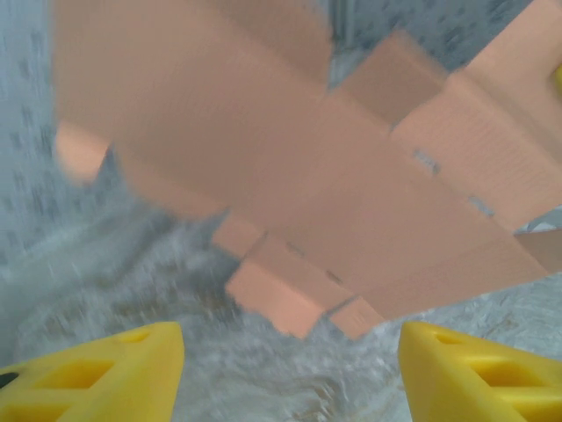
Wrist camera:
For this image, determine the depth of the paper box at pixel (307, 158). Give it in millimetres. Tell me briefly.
Close to 218 millimeters.
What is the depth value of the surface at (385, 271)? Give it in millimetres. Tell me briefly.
272 millimeters.
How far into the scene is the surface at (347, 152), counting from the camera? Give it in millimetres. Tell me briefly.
205 millimeters from the camera.
